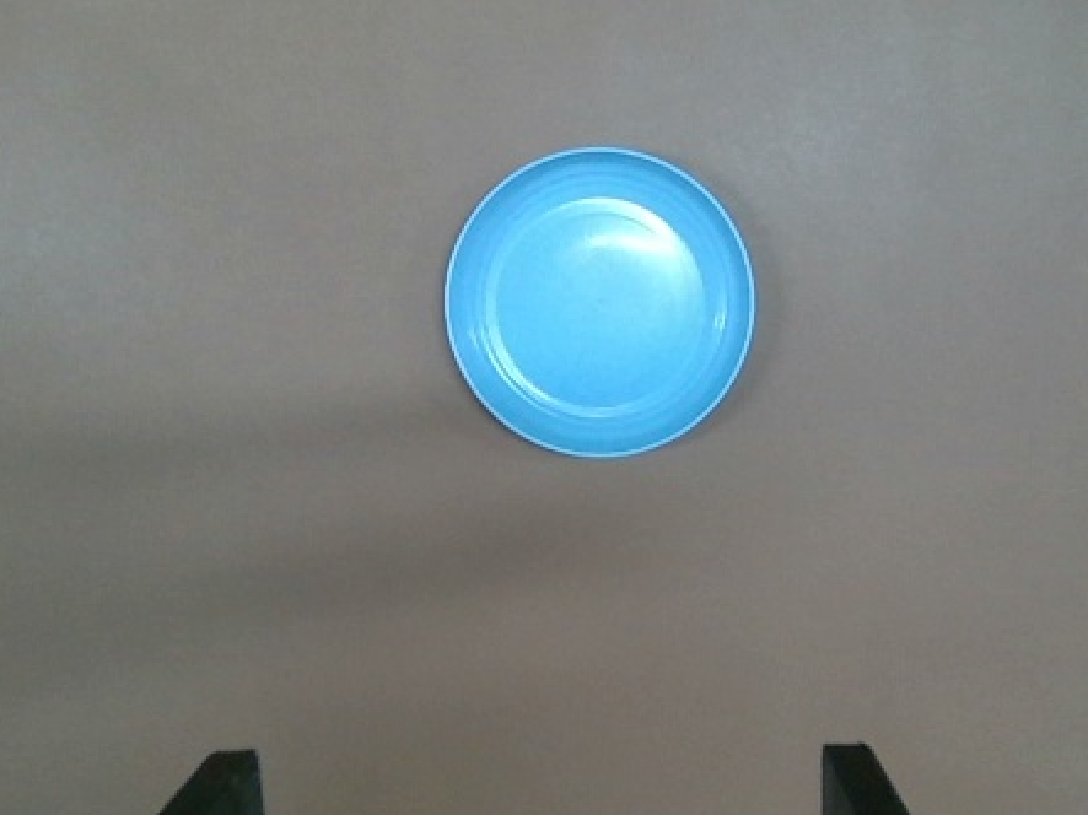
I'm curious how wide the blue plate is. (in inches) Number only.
7.8
